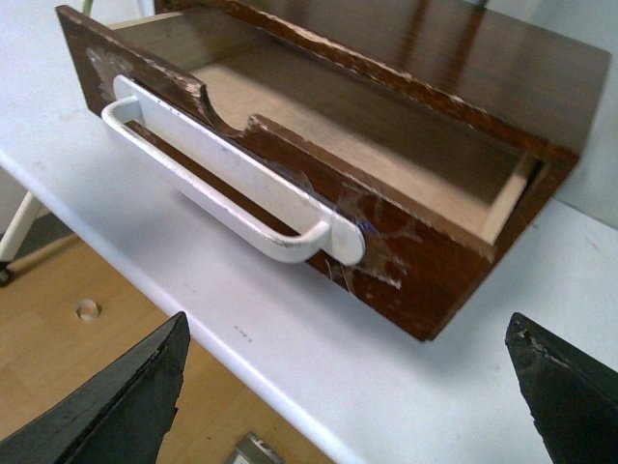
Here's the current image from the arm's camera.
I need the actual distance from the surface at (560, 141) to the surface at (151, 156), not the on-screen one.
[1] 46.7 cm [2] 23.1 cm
[2]
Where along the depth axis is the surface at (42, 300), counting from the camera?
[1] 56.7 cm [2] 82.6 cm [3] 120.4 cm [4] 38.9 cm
[3]
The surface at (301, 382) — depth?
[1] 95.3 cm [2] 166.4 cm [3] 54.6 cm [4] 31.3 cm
[4]
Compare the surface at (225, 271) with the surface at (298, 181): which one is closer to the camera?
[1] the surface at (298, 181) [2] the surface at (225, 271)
[1]
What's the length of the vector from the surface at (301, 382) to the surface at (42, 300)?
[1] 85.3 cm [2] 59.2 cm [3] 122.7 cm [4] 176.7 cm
[3]
